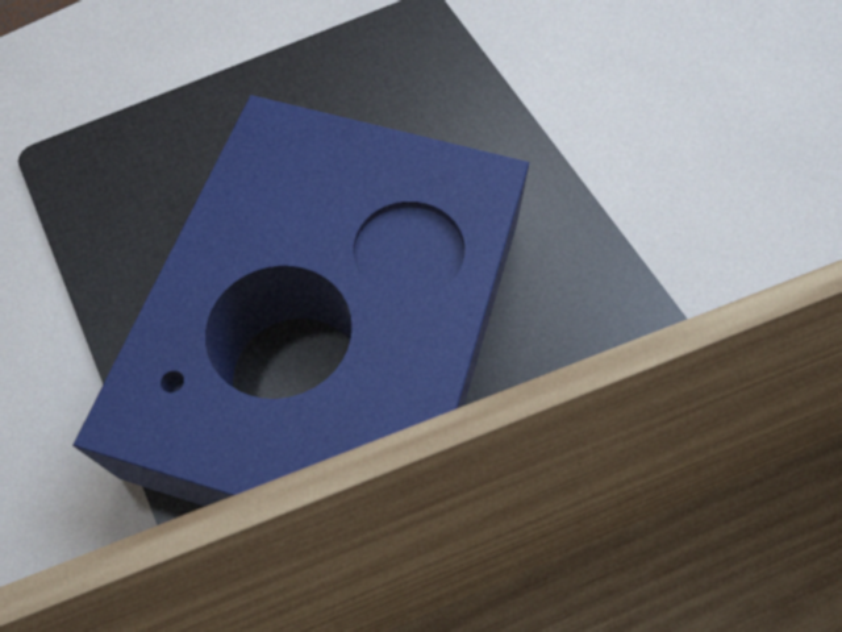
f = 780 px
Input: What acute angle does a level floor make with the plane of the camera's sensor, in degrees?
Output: 26°.
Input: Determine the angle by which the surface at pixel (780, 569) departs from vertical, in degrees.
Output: 90°.
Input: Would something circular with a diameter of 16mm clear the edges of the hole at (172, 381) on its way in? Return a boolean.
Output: False
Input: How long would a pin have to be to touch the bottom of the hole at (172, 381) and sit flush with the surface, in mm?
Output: 8mm.
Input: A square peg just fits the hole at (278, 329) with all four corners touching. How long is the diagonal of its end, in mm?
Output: 50mm.
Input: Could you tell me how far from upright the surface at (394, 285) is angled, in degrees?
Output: 90°.
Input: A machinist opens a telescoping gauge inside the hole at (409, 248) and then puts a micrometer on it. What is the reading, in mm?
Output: 40mm.
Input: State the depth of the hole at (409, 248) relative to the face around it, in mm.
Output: 4mm.
